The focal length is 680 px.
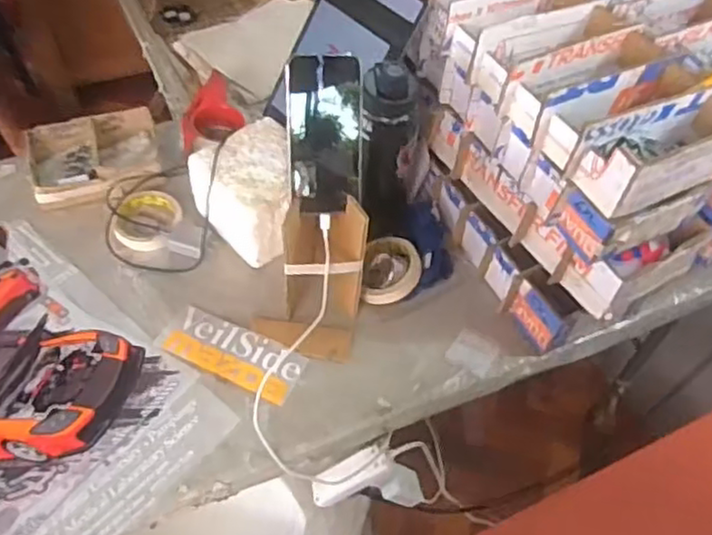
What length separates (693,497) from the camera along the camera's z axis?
2.021 ft

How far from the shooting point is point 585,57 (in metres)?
0.78

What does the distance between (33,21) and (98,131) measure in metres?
1.36

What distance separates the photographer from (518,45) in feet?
2.66

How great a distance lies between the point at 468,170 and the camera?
92.0 centimetres

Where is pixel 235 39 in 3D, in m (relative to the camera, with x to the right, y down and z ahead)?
(-0.224, -0.425, 1.271)

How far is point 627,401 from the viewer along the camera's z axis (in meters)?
1.45

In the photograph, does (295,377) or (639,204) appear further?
(295,377)

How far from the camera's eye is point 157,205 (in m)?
0.99

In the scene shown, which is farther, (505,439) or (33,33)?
(33,33)

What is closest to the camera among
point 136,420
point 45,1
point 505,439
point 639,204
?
point 639,204

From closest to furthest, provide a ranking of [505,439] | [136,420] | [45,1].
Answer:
[136,420]
[505,439]
[45,1]

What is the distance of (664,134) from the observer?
2.345 feet

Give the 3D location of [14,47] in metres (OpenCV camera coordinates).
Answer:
(-1.144, -0.735, 2.279)

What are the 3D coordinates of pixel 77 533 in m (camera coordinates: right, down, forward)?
(-0.290, 0.276, 0.708)

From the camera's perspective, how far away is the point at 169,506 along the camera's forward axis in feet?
2.42

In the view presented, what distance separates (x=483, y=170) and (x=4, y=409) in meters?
0.66

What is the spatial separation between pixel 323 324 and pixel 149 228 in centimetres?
29.0

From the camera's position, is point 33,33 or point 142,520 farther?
point 33,33

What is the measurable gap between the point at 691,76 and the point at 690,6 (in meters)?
0.18

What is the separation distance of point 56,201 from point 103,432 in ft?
1.16

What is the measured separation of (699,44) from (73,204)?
838mm

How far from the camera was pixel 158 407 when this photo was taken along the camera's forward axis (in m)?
0.80
